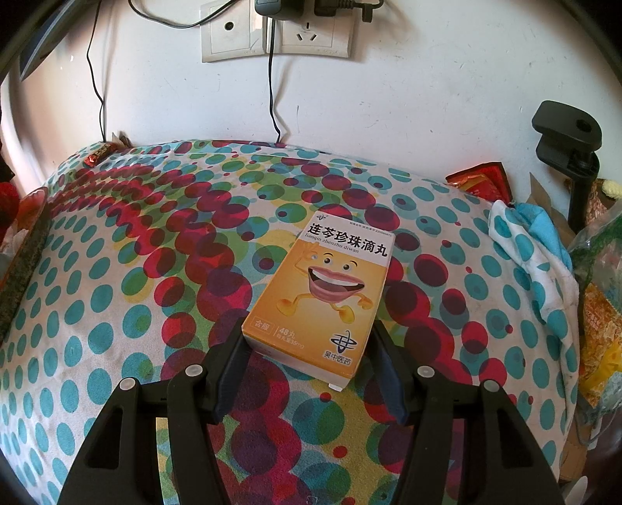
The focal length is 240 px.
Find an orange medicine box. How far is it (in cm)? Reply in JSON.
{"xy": [311, 318], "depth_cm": 9.7}
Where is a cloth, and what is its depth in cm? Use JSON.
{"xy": [167, 241], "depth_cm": 16.3}
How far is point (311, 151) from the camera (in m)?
0.25
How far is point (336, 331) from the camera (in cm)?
9.4
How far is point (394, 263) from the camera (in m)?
0.16
